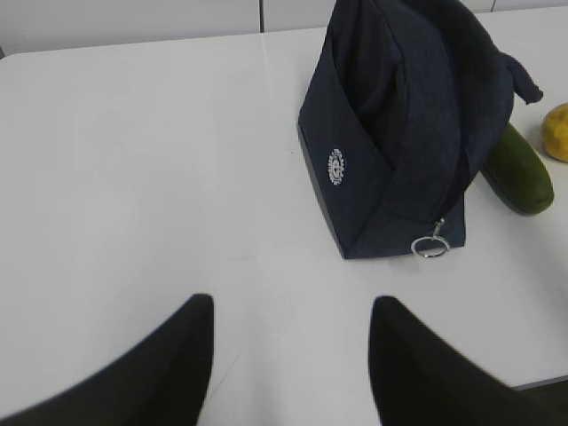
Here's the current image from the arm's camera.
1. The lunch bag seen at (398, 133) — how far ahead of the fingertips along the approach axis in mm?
204 millimeters.
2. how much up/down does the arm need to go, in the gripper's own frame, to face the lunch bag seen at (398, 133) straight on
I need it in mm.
Up by 8 millimeters.
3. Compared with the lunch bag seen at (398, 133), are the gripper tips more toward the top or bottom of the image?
Bottom.
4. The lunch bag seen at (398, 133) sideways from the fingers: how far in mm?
Right by 76 millimeters.
